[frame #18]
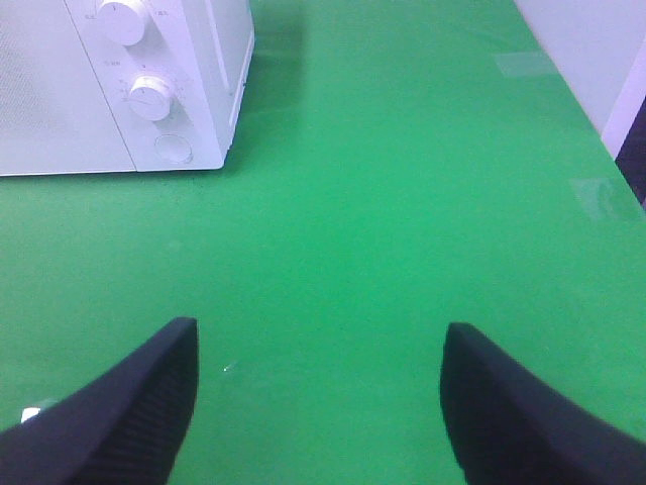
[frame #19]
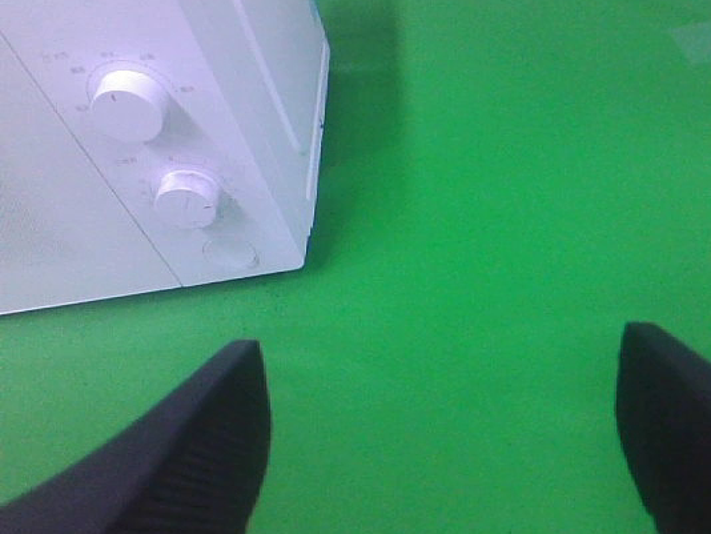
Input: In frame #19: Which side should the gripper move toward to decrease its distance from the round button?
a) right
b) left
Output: b
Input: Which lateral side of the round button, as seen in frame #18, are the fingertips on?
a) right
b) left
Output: a
